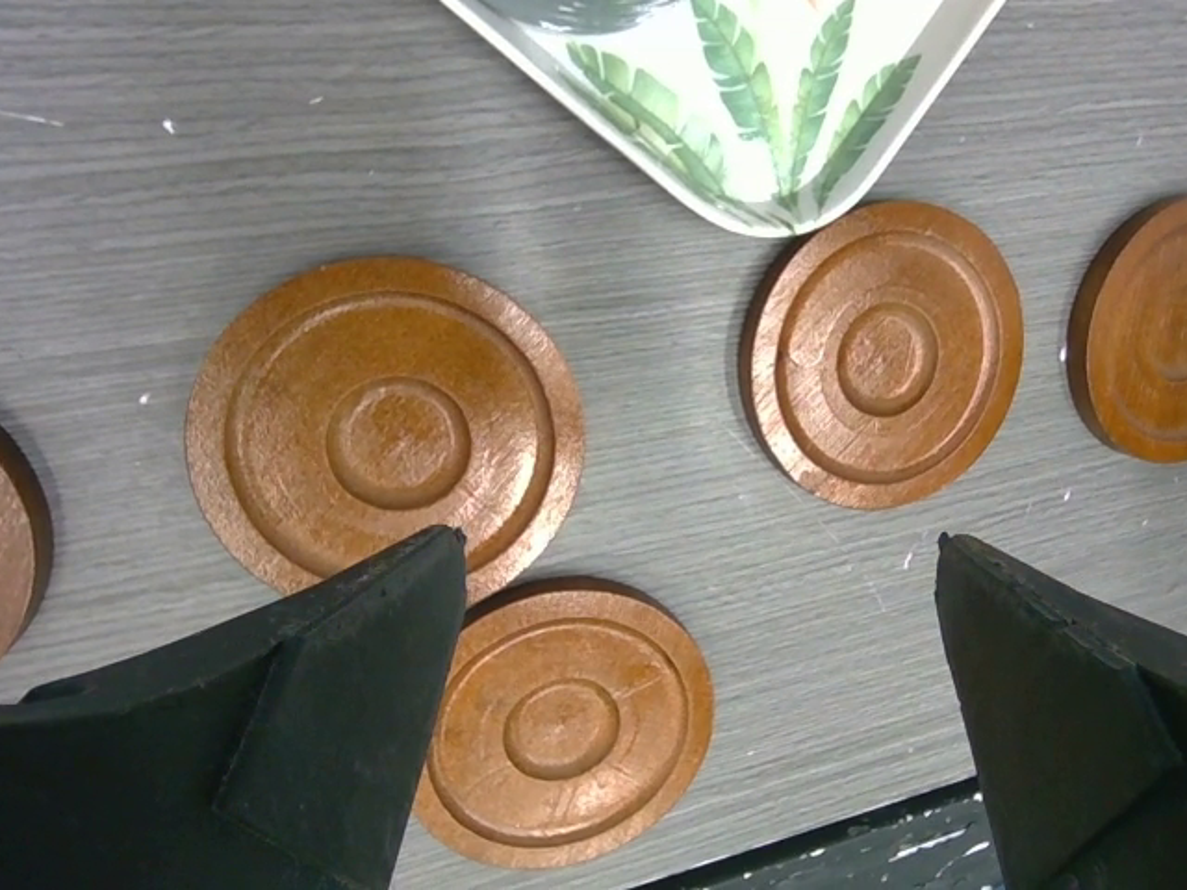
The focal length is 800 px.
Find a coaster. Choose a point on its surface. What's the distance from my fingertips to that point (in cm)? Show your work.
Where the fingertips would meet: at (698, 546), depth ≈ 14.9 cm
Coaster: at (386, 399), depth ≈ 23.4 cm
Ahead = object depth - fingertip depth = 23.4 - 14.9 = 8.5 cm
Right of the fingertips ≈ -9.3 cm
Down from the fingertips ≈ -3.3 cm
Total distance = √(ahead² + right² + down²) = √(8.5² + (-9.3)² + (-3.3)²) = 13.0 cm
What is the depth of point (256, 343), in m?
0.216
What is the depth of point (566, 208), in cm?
24.3
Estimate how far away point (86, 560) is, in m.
0.224
